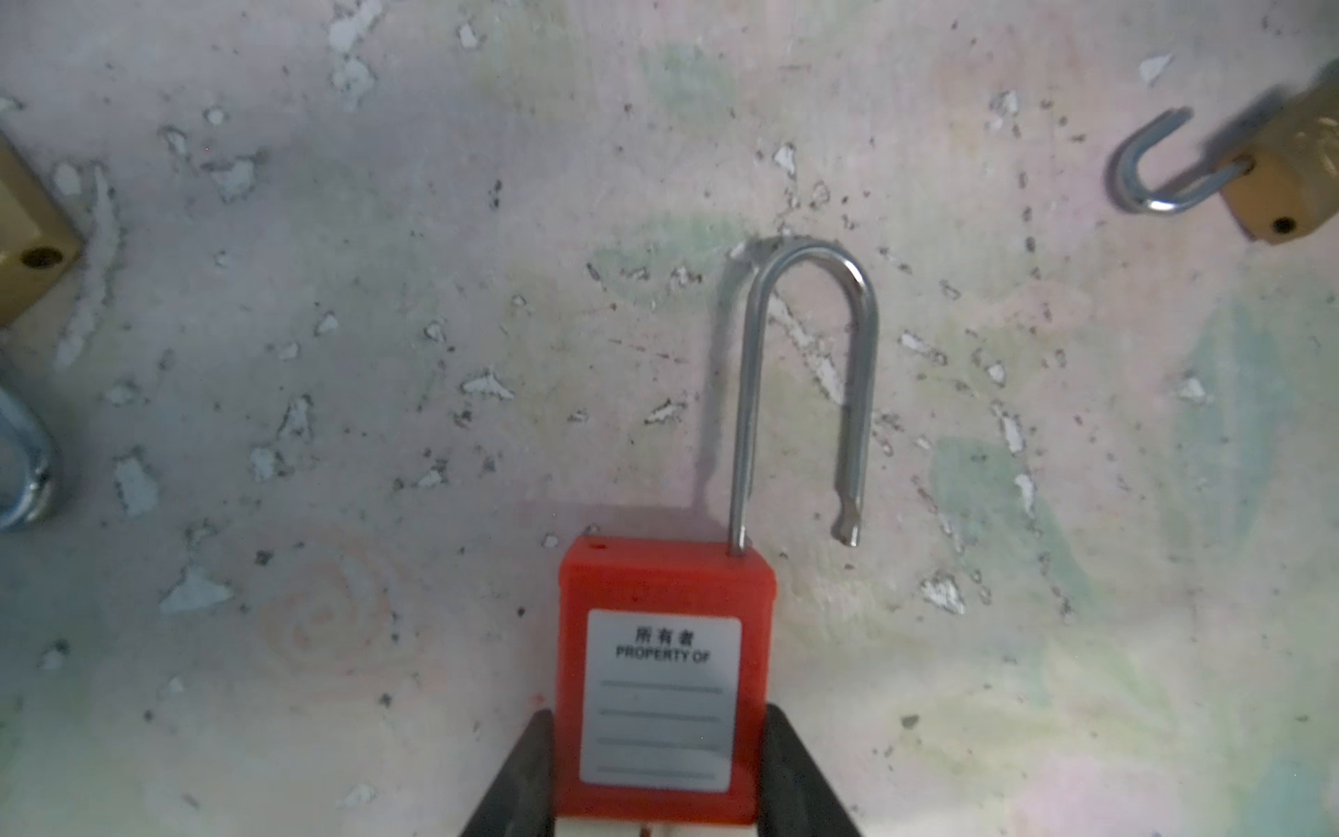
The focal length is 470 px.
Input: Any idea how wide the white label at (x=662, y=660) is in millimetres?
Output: 27 mm.
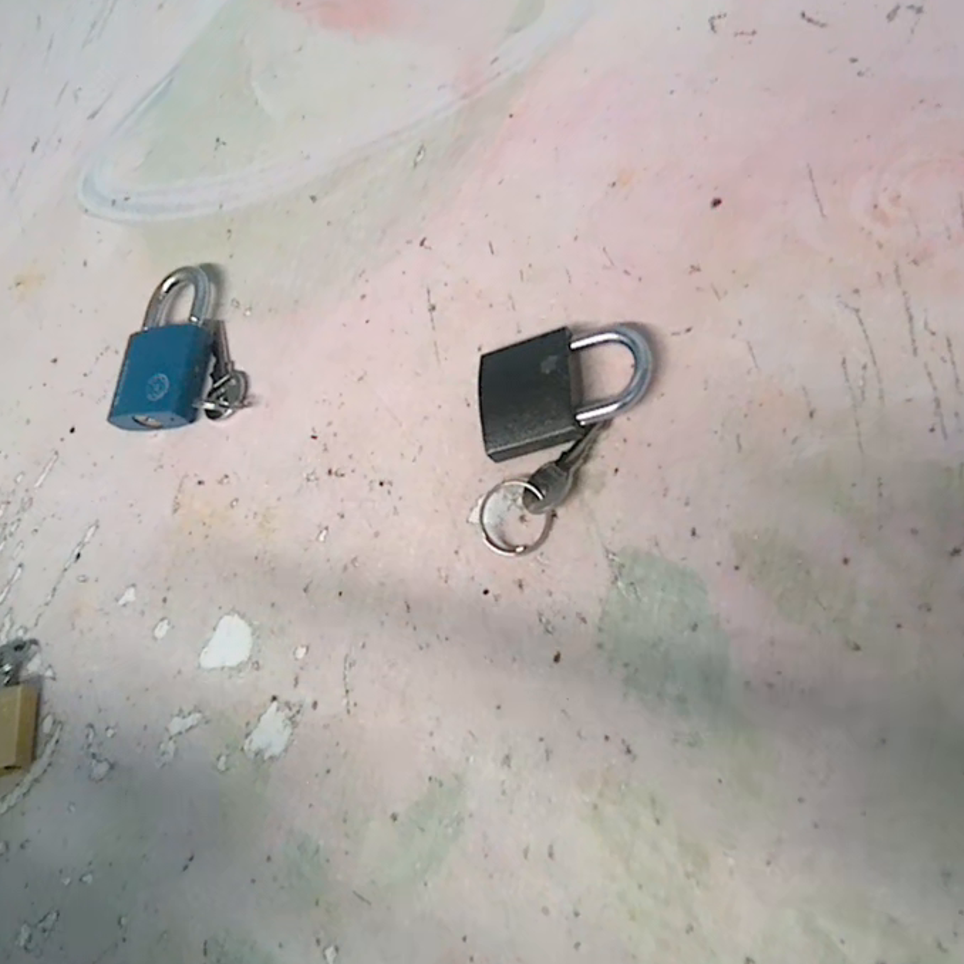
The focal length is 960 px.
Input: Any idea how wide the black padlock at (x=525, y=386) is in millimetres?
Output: 32 mm.
